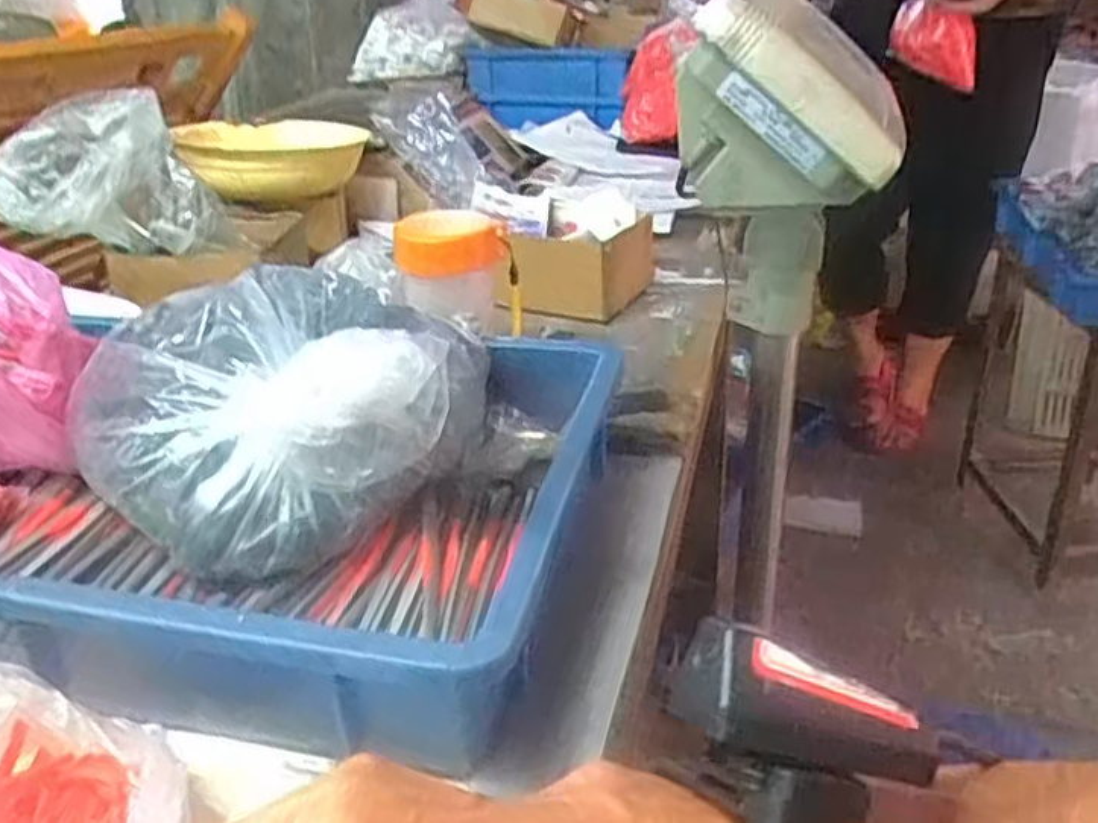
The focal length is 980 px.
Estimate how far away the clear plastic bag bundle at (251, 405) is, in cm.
47.3
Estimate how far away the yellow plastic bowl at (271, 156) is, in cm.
102.5
